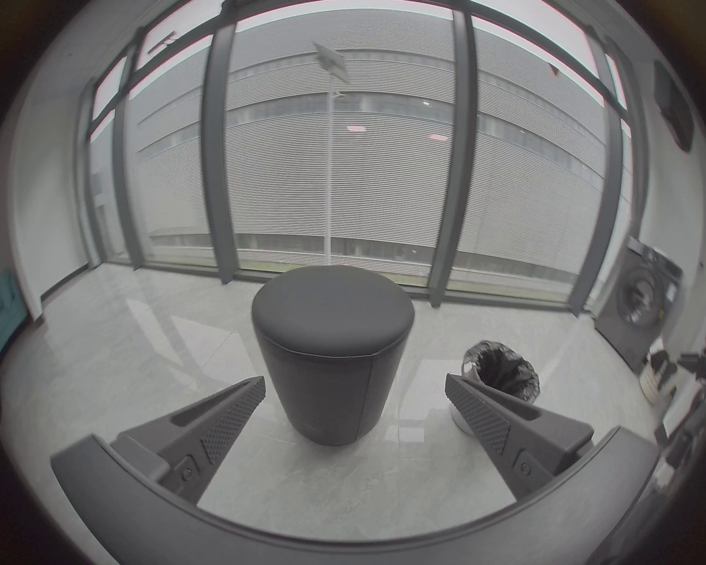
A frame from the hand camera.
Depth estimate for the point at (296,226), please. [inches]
It's 45.6 in away.
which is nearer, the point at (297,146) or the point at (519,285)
The point at (297,146) is the nearer one.
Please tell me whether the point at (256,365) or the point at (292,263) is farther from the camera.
That's the point at (292,263).
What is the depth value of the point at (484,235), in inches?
It's 41.3 in away.
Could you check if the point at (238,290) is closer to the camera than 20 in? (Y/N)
N
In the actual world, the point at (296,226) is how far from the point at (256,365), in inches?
~32.9 in
